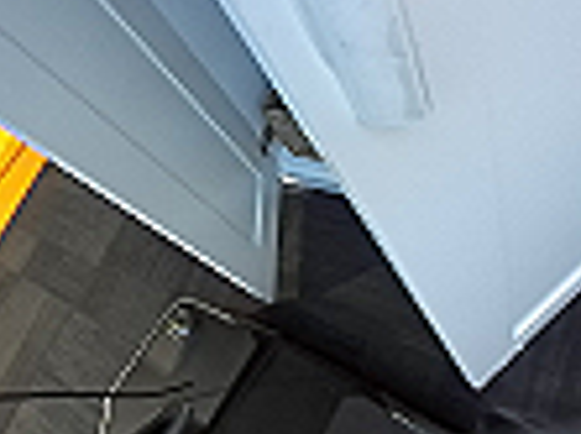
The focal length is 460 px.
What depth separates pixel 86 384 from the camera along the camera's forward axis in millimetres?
1320

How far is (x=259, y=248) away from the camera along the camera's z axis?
123.2cm

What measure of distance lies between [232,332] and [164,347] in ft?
0.514

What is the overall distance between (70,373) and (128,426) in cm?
59.8

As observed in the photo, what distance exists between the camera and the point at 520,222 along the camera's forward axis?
1.658 feet

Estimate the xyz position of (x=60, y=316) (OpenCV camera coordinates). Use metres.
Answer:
(-0.762, 0.329, 1.475)

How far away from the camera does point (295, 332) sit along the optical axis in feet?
3.794

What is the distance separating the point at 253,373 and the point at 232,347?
0.210ft

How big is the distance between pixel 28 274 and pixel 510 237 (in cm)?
164.1

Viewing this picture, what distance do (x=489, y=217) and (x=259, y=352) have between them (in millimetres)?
586

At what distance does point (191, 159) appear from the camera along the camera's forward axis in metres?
0.970

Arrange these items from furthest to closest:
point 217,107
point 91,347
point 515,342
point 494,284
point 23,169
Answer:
point 23,169
point 91,347
point 217,107
point 515,342
point 494,284

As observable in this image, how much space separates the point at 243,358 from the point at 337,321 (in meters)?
0.320

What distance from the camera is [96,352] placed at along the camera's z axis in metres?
1.354

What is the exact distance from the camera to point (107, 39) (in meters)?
0.753

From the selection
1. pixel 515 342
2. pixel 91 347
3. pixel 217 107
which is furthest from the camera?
pixel 91 347

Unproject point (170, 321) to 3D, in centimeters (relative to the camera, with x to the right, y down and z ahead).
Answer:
(-25.9, 22.5, 97.2)

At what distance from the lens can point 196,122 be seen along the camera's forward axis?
0.974 meters

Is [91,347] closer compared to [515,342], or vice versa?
[515,342]

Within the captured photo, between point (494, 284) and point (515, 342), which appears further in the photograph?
point (515, 342)

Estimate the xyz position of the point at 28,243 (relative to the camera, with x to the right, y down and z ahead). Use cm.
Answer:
(-99.9, 10.0, 168.9)

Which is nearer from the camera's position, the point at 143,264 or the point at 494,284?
the point at 494,284

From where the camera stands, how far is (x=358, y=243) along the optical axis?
1195 millimetres
